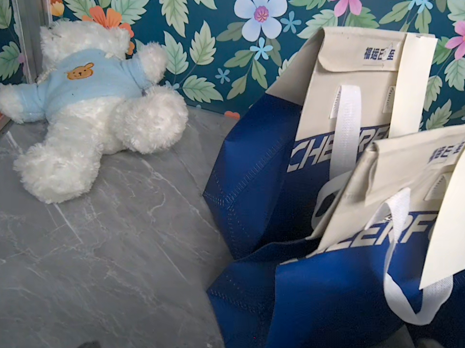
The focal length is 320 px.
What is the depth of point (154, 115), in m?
0.360
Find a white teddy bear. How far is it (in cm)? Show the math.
Location: (108, 111)
Edge pixels: (55, 23), (107, 153)
Span in pixels = √((107 − 55)² + (153 − 23)²) = 140 px
True span ≈ 18.6 cm
Distance = focal length × true span / span in pixels = 320 × 18.6 / 140 = 42.5 cm
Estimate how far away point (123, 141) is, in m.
0.389
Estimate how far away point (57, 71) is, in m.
0.430
